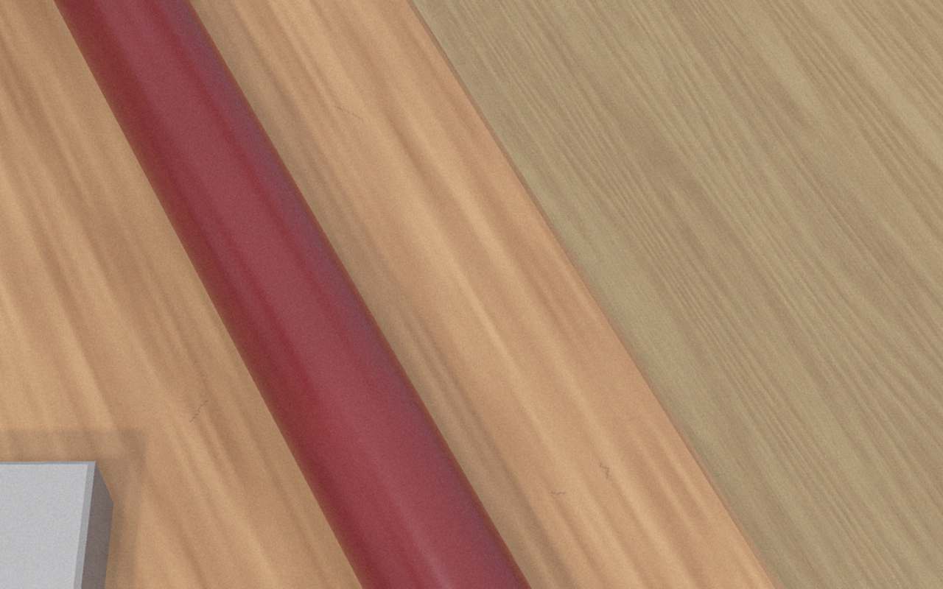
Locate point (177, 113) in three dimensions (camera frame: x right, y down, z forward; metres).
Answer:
(-0.056, -0.034, 0.296)

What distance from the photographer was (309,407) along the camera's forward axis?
267 mm

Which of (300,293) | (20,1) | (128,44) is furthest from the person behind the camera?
(20,1)

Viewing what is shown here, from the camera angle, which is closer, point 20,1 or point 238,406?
point 238,406

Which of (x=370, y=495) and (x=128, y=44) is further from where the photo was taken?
(x=128, y=44)

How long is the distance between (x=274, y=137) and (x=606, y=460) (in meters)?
0.098

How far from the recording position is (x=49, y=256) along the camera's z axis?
1.011ft

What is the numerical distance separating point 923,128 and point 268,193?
3.793 feet

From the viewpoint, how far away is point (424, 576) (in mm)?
250

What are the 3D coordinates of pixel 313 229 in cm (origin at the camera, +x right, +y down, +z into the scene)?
(-2.9, -1.2, 28.8)

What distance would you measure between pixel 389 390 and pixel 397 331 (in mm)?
35

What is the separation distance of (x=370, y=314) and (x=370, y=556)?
4.7 centimetres

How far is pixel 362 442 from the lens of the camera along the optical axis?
26.1 cm

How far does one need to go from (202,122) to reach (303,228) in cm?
3.0

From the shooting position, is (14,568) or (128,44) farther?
(128,44)

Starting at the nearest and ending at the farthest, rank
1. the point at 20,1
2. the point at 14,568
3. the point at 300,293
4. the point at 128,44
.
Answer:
the point at 14,568
the point at 300,293
the point at 128,44
the point at 20,1

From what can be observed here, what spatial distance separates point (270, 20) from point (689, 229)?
3.216ft

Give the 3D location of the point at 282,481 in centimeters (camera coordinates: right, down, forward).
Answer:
(-3.4, 3.4, 28.5)

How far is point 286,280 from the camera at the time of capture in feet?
0.909

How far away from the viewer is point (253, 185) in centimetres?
28.7

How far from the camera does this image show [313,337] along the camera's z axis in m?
0.271

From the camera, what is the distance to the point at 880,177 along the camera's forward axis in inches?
52.21

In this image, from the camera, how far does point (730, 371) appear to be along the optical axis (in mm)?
1227
